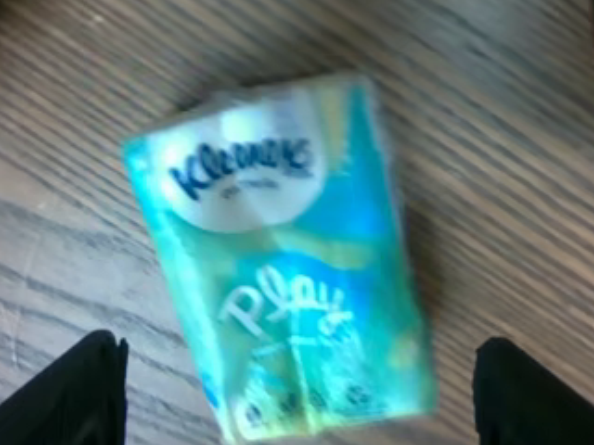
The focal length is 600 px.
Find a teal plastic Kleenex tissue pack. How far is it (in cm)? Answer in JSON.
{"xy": [260, 175], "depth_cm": 12.1}
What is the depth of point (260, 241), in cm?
12.4
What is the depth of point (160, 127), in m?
0.122
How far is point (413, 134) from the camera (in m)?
0.142
